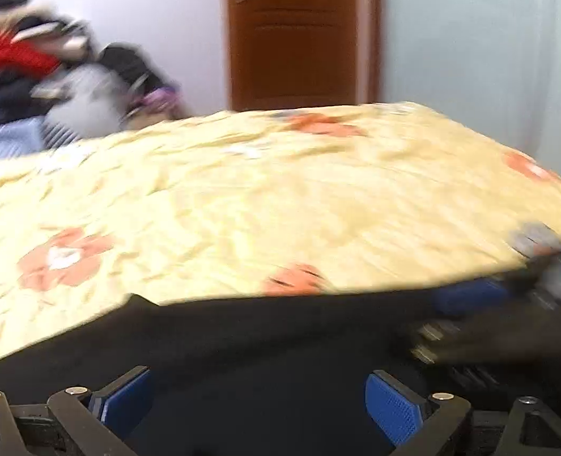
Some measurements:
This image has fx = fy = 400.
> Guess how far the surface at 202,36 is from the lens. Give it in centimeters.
220.8
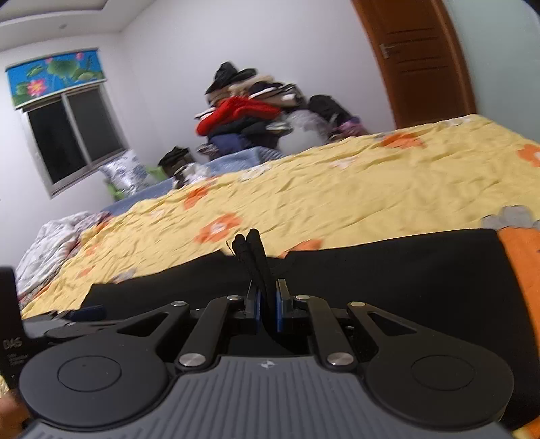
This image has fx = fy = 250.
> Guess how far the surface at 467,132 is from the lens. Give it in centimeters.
37.5
